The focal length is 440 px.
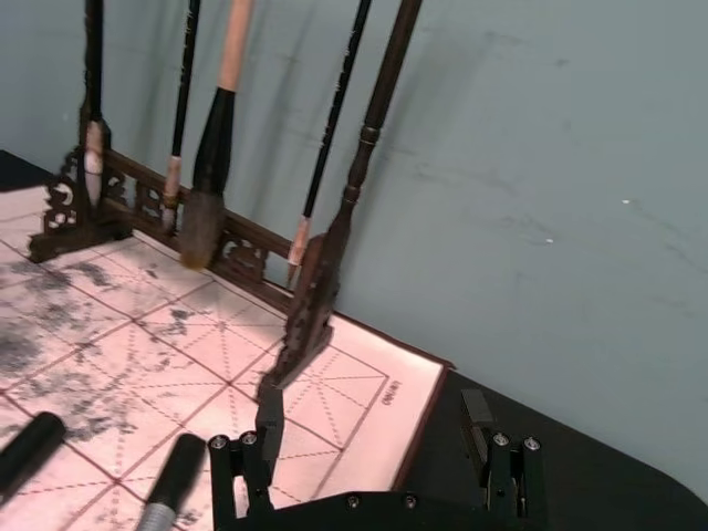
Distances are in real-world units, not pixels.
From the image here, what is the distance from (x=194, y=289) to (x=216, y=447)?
12.21 inches

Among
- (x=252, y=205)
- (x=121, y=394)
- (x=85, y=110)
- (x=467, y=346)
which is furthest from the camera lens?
(x=252, y=205)

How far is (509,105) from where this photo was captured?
35.0 cm

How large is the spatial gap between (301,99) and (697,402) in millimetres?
444

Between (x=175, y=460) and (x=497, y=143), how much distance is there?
330mm

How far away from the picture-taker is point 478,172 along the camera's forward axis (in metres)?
0.37

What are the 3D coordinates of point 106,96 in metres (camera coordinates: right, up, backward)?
(-0.277, 0.191, -0.489)

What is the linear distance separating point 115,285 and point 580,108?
1.372ft

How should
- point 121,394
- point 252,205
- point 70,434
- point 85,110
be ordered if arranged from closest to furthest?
point 70,434
point 121,394
point 85,110
point 252,205

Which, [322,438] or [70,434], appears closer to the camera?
[70,434]

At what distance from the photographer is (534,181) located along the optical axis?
14.25 inches

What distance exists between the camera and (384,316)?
448 mm

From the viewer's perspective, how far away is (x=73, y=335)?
327 mm

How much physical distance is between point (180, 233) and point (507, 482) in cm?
28.5

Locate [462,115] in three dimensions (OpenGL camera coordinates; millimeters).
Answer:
(93, 126, -364)

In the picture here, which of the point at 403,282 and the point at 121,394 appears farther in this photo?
the point at 403,282

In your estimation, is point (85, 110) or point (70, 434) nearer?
point (70, 434)

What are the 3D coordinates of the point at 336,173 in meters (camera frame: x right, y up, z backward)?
(-0.014, 0.089, -0.421)

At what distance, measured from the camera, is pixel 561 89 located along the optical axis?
33.3 centimetres

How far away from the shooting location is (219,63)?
42.6 cm

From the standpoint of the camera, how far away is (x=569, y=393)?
1.343 feet

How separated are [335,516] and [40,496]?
0.704 feet

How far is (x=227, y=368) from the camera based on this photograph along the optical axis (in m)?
0.35
